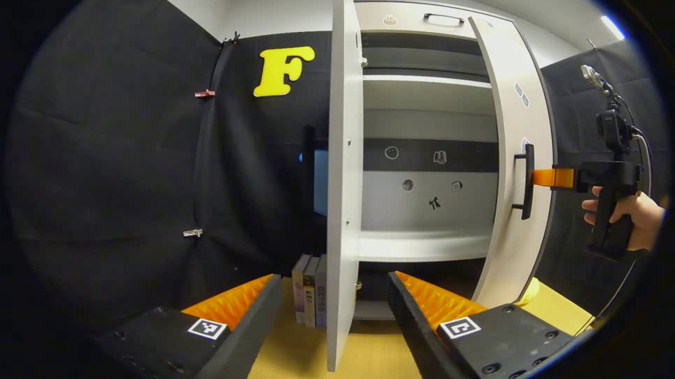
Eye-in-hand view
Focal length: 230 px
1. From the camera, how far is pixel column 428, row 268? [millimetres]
695 millimetres.
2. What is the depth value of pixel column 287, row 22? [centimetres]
90.5 centimetres.
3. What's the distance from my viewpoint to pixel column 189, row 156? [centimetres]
81.7 centimetres.
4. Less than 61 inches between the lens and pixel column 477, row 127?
Yep.
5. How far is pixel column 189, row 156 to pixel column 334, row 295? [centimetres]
92.1 centimetres.
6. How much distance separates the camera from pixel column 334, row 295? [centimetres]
23.2 centimetres.
